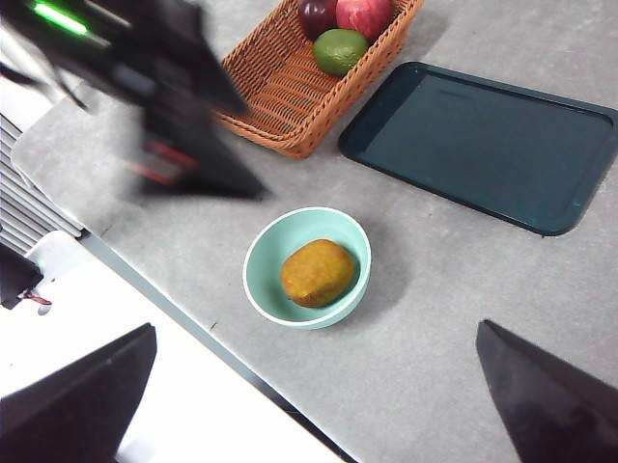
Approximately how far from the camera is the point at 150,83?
261 millimetres

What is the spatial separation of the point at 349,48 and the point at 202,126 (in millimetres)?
314

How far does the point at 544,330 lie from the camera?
361 mm

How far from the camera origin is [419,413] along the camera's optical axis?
13.94 inches

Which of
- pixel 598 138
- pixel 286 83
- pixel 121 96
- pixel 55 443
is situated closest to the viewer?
pixel 55 443

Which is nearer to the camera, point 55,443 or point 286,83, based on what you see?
point 55,443

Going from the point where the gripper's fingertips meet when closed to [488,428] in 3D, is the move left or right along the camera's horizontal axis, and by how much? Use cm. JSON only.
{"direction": "right", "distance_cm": 13.0}

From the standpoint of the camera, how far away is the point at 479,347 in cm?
12.1

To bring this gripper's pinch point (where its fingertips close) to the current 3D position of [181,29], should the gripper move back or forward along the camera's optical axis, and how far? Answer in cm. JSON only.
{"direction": "forward", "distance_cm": 13.4}

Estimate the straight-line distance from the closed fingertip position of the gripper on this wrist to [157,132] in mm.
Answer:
205

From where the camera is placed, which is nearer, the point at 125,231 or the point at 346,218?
the point at 346,218

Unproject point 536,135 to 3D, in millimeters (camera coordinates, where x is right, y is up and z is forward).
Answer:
(228, 99, 455)

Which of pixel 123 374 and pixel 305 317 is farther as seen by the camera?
pixel 305 317

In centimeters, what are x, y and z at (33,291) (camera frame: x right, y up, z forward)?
(-34.7, -7.5, 53.5)

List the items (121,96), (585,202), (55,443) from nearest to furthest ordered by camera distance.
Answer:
(55,443) → (121,96) → (585,202)

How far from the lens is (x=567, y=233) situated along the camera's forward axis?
39.7 centimetres

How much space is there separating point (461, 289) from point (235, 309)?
225 millimetres

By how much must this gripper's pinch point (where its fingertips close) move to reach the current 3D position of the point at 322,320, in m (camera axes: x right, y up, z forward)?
(0.003, -0.047, 0.242)

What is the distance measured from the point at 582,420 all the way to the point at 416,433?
29.7cm

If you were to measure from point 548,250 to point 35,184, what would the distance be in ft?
2.25

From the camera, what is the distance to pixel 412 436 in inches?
13.65

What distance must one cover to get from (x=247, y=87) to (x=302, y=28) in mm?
112

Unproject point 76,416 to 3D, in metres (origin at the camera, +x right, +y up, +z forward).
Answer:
(-0.048, -0.038, 0.088)

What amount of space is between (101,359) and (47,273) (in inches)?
21.09

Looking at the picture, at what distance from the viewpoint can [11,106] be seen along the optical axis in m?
1.30

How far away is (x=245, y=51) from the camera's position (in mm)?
581

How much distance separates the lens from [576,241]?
391 millimetres
